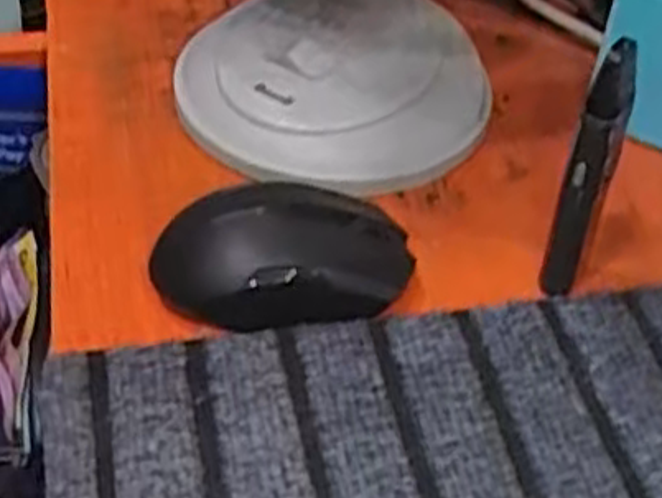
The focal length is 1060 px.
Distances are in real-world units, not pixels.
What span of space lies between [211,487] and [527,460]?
11.0 cm

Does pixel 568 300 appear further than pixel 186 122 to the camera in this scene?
No

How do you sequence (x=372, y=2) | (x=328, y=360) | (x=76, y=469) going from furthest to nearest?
1. (x=372, y=2)
2. (x=328, y=360)
3. (x=76, y=469)

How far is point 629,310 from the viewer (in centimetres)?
42.7

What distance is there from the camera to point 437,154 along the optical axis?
19.59 inches

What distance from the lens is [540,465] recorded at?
370 mm

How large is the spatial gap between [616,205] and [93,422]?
25.4cm

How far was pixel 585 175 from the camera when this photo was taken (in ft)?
1.284

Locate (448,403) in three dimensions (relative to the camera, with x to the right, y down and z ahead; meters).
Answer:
(0.043, 0.056, 0.388)

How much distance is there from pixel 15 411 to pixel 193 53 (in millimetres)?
202

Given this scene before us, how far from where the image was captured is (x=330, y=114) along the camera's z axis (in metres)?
0.486

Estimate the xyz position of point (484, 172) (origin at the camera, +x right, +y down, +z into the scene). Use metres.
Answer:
(0.073, -0.036, 0.501)

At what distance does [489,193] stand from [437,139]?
1.42 inches

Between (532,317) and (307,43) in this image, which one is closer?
(532,317)

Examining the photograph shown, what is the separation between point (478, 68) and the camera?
519mm

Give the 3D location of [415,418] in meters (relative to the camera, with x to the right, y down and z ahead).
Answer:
(0.031, 0.061, 0.384)

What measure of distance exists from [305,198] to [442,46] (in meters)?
0.142

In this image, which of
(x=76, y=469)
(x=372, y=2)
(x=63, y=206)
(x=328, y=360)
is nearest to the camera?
(x=76, y=469)

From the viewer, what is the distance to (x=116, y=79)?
0.556 meters

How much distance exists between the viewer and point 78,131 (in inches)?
20.21

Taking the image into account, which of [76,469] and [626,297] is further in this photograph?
[626,297]

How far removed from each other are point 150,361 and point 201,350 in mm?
19

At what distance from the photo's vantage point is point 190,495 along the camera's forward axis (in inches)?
14.00
